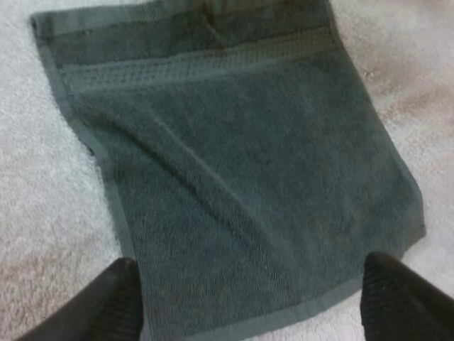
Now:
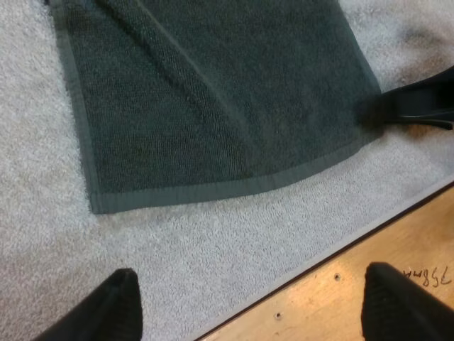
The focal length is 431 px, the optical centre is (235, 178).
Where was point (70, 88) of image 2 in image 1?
[120, 239]
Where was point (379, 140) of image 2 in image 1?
[422, 240]
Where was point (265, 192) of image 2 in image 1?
[314, 316]
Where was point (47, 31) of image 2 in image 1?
[94, 183]
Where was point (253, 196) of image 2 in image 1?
[302, 321]
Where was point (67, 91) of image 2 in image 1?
[116, 241]
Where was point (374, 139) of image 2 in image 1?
[417, 240]
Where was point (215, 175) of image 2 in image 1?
[263, 306]
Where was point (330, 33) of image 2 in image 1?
[366, 139]
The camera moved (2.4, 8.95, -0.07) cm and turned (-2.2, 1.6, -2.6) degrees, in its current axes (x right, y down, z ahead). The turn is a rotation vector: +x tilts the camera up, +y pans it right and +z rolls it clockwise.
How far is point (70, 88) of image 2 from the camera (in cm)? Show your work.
Same point in image 1: (120, 239)
Lens distortion: small
Without the rotation = (120, 239) rotated by (2.2, -1.6, 2.6) degrees = (105, 217)
Shift in y = 217 − 88 = 129 px
Pixels from centre = 217 − 178 = 39 px
Depth = (focal length × move down − pixels from centre × move ahead) ÷ shift = (431 × 8.95 − 39 × (-0.07)) ÷ 129 = (3857.45 − (-2.73)) ÷ 129 = 3860.18 ÷ 129 = 29.9 cm
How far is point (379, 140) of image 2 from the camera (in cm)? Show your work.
Same point in image 1: (422, 240)
Lens distortion: small
Without the rotation = (422, 240) rotated by (2.2, -1.6, 2.6) degrees = (404, 231)
Shift in y = 231 − 140 = 91 px
Pixels from centre = 231 − 178 = 53 px
Depth = (focal length × move down − pixels from centre × move ahead) ÷ shift = (431 × 8.95 − 53 × (-0.07)) ÷ 91 = (3857.45 − (-3.71)) ÷ 91 = 3861.16 ÷ 91 = 42.4 cm
